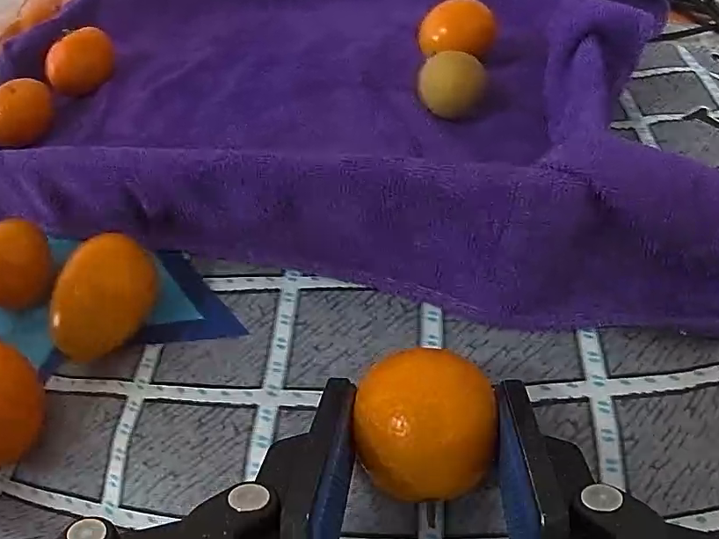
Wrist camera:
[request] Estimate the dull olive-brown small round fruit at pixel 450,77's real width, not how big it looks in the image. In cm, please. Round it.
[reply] 3
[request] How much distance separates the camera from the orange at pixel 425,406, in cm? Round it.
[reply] 10
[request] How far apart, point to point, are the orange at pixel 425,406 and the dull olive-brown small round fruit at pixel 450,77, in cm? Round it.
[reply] 13
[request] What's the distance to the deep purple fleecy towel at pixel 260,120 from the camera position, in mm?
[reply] 214
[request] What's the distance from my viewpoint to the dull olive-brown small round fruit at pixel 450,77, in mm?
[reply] 193
